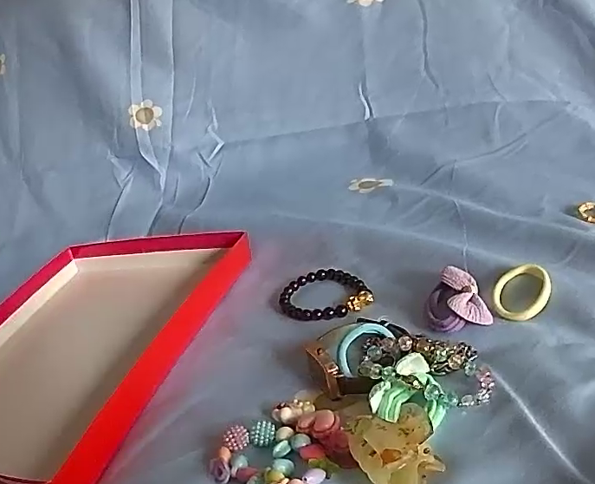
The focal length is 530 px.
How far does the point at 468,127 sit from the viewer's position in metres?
0.56

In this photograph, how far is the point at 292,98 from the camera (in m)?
0.65

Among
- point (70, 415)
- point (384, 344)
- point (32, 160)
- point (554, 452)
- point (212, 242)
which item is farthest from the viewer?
point (32, 160)

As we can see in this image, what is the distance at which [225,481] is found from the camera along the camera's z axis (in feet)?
0.73

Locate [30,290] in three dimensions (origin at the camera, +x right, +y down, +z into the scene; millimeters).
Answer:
(-259, 34, 470)

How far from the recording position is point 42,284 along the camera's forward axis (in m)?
0.48

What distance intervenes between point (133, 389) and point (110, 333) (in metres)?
0.12

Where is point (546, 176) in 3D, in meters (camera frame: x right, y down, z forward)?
(0.236, -0.072, 0.476)

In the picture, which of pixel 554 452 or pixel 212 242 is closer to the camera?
pixel 554 452

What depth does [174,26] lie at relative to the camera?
0.69 m

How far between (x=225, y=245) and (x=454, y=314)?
23.2 cm

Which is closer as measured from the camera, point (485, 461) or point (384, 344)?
point (485, 461)

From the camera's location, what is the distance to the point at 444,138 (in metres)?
0.56

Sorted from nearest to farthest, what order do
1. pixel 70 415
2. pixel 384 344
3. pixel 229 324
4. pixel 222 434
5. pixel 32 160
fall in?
pixel 222 434 → pixel 384 344 → pixel 70 415 → pixel 229 324 → pixel 32 160

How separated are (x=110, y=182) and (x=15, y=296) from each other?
26.9cm

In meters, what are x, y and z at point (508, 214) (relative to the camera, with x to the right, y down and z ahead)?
(0.171, -0.027, 0.414)

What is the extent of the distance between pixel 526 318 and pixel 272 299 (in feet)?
0.60

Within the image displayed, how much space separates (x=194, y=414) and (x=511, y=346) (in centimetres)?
18.1

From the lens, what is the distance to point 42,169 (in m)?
0.73

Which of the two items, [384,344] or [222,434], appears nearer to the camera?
[222,434]

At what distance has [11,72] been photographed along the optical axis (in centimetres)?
73.5

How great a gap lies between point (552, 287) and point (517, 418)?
0.11 m

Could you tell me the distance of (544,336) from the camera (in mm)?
275
